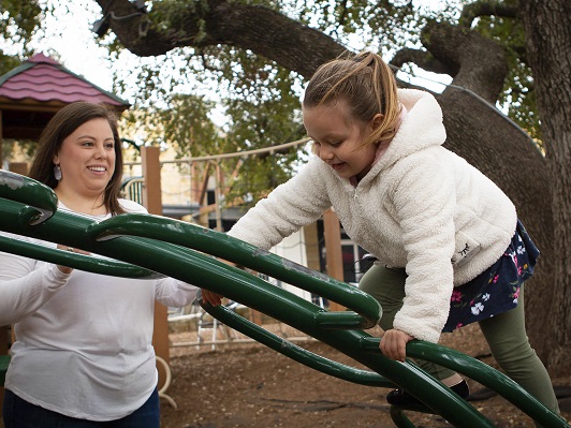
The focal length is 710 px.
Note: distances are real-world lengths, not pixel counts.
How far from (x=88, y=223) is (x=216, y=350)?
6.56 m

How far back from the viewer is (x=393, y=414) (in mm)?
1980

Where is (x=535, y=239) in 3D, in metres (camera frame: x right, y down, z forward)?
(1.58, 0.16, 4.47)

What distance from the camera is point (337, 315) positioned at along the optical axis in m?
1.29

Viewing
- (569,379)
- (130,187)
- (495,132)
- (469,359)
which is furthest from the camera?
(130,187)

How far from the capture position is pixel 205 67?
8211 millimetres

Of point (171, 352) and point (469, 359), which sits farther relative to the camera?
point (171, 352)

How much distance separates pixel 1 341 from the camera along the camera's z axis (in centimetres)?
440

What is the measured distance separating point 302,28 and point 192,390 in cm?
280

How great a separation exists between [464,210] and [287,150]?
6.31 meters

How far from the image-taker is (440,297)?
1.48 metres

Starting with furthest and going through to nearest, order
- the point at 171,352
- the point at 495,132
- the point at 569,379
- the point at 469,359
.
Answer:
the point at 171,352 > the point at 495,132 > the point at 569,379 > the point at 469,359

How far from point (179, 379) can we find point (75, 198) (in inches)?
156

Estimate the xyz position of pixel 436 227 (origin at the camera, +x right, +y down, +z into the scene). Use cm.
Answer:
(33, 3, 152)

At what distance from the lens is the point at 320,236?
54.3 ft

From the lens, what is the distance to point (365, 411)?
164 inches

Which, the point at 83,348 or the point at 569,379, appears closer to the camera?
the point at 83,348

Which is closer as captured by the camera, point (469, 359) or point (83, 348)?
point (469, 359)

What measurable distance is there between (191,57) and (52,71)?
309cm

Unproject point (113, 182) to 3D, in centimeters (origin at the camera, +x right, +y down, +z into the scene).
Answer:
(-51, -9, 210)

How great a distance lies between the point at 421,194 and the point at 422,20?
4.63 m

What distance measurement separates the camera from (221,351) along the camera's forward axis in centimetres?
736

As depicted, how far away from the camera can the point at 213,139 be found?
991cm
